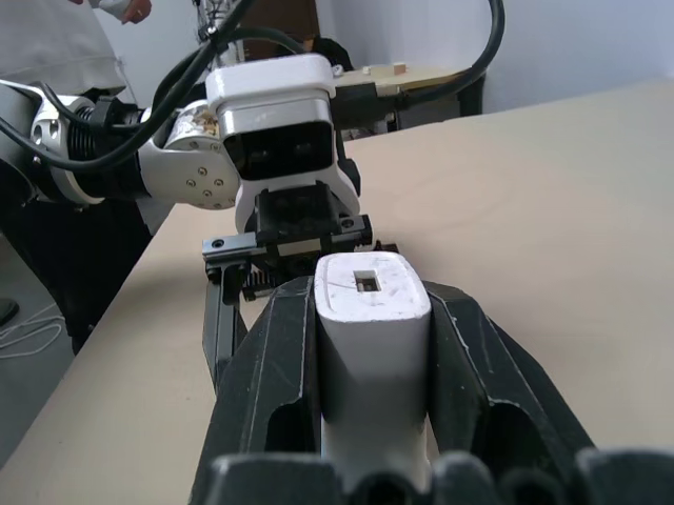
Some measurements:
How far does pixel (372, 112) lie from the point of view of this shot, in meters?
approximately 0.169 m
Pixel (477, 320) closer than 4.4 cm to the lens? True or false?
false
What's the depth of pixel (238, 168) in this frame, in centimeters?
approximately 17.0 cm
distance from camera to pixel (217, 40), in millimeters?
approximately 165 mm
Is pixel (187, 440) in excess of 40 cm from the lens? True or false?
false
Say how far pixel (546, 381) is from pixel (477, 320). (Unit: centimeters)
approximately 1.4 cm
